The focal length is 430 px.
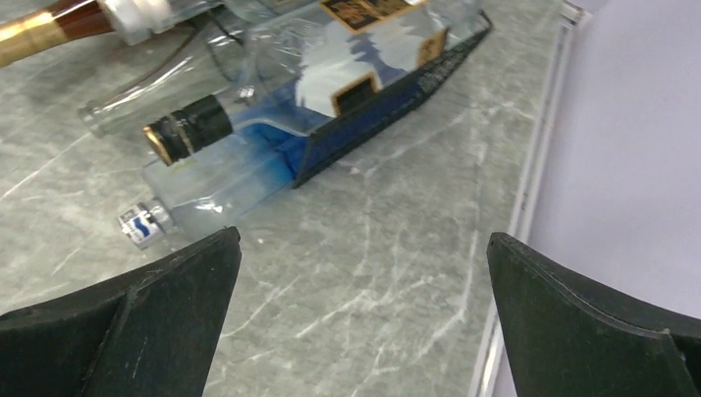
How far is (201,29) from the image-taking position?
40.0 centimetres

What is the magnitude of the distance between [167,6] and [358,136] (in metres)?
0.210

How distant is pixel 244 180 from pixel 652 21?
491 millimetres

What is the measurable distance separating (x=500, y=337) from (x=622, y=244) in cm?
16.2

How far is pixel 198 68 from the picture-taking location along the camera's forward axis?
429 millimetres

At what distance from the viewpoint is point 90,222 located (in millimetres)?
396

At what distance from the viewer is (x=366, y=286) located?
0.440m

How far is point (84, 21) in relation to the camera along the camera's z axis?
376mm

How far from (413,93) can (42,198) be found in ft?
1.171

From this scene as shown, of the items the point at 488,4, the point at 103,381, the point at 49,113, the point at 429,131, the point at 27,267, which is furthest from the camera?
the point at 488,4

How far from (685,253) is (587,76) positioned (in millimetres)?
308

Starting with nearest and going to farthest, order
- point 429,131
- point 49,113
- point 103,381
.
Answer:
point 103,381 → point 49,113 → point 429,131

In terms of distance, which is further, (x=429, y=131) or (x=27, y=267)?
(x=429, y=131)

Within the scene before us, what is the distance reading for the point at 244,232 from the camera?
0.424 metres

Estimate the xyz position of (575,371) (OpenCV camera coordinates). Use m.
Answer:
(0.043, 0.033, 0.079)

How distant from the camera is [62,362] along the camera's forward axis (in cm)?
7.2

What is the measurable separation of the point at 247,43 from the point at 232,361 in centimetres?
27.8

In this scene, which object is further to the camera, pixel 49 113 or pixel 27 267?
pixel 49 113

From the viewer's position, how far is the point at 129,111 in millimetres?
379

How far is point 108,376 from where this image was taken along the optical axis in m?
0.083

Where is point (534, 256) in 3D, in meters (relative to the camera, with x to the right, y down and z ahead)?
(0.048, 0.015, 0.109)

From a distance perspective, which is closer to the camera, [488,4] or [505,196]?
[505,196]

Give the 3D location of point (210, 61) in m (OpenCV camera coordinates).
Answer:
(-0.140, -0.138, 0.433)
